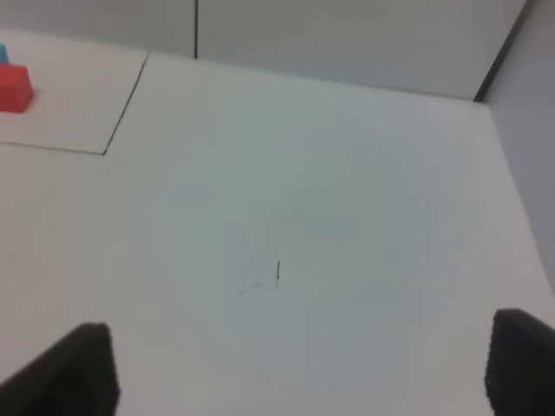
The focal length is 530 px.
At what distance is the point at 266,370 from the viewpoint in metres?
0.452

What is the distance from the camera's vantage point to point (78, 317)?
460 mm

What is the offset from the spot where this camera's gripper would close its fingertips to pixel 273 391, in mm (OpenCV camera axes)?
(-7, 121, 320)

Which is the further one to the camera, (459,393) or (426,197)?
(426,197)

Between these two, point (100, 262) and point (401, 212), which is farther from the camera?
point (401, 212)

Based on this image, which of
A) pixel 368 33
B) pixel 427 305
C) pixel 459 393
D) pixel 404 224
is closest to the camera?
pixel 459 393

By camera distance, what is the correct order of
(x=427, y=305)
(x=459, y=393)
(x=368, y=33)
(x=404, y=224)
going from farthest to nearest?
(x=368, y=33) > (x=404, y=224) > (x=427, y=305) > (x=459, y=393)

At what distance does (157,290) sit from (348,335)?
182 millimetres

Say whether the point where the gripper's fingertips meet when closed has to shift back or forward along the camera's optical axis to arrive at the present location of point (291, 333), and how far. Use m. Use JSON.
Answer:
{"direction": "forward", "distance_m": 0.362}

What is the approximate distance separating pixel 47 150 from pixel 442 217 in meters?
0.460

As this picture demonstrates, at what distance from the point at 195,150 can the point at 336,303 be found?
26.0cm

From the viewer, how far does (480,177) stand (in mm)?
691

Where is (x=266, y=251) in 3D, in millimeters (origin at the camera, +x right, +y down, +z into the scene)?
(-13, 45, 546)

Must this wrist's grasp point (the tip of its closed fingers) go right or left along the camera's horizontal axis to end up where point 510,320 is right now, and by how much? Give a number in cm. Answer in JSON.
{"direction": "right", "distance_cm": 4.5}

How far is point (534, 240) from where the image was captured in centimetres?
62.2

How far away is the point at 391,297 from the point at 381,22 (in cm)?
38.3

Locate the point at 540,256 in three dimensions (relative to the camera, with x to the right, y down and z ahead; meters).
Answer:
(0.295, 0.054, 0.604)

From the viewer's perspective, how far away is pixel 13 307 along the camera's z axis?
458 millimetres

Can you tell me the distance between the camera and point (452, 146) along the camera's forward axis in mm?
731

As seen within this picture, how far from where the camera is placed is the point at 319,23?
712mm

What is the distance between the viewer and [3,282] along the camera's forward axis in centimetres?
47.3

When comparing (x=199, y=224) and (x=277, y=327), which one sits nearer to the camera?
(x=277, y=327)

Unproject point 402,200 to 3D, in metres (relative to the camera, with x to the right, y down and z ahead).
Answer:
(0.148, -0.010, 0.637)

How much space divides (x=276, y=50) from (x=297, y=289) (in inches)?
15.01

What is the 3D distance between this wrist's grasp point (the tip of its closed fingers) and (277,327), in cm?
37.2

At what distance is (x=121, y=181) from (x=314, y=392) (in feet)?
1.006

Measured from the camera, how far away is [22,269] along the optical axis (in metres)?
0.485
